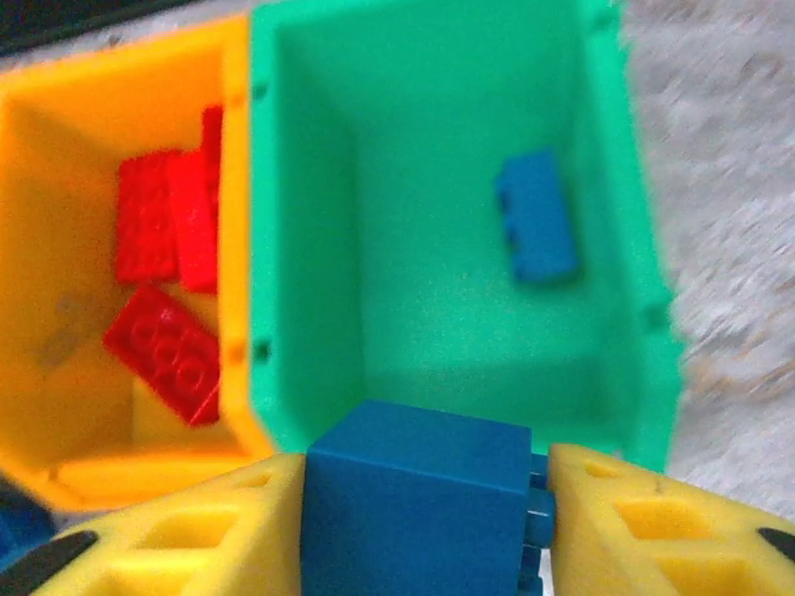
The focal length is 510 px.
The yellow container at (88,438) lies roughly 19.9 centimetres from the fingertips.
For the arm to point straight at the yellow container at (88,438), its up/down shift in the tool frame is 8.5 centimetres down.
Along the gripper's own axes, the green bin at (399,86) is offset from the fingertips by 0.9 centimetres to the left, 5.5 centimetres up and 16.6 centimetres forward.
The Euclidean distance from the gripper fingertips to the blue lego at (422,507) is 1.4 centimetres.
